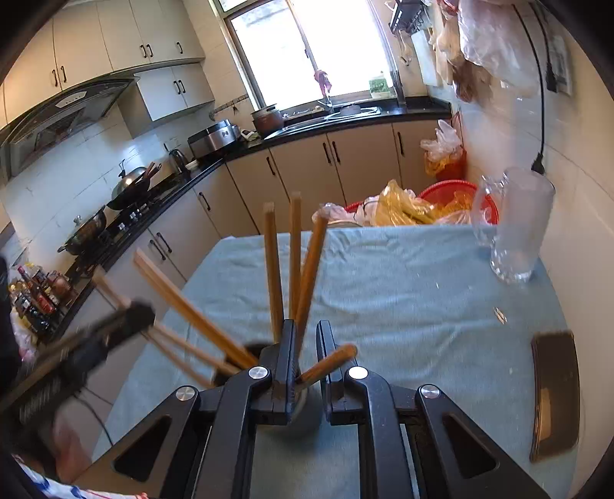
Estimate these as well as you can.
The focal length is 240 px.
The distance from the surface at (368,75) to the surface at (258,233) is 1.5 m.
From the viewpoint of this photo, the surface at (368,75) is 1.3 m away.
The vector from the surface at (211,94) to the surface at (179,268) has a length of 1.6 m.
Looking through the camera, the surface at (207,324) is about 0.2 m away.
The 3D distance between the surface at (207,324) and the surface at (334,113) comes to 1.6 m.
